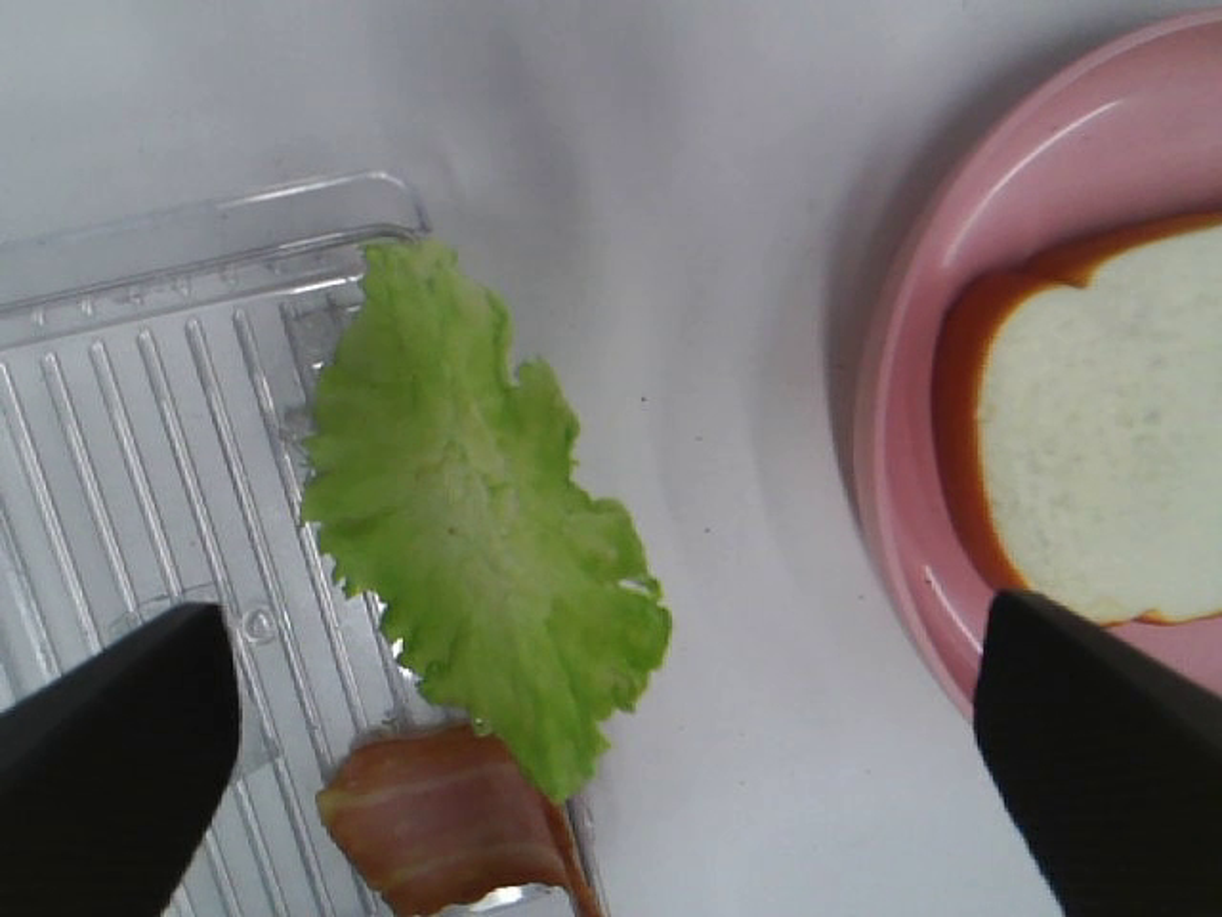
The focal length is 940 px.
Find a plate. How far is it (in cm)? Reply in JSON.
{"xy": [1114, 144], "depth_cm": 24.6}
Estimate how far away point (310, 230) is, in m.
0.230
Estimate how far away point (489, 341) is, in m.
0.174
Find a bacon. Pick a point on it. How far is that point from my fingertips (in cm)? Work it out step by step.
Where the fingertips would meet: pixel (606, 664), depth: about 12.1 cm
Bacon: pixel (434, 812), depth: about 24.5 cm
Forward = object depth - fingertip depth = 24.5 - 12.1 = 12.4 cm
Right of the fingertips: about -4.5 cm
Down from the fingertips: about 7.1 cm
Total distance = sqrt(forward^2 + right^2 + down^2) = sqrt(12.4^2 + (-4.5)^2 + 7.1^2) = 15.0 cm
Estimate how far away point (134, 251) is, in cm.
22.5
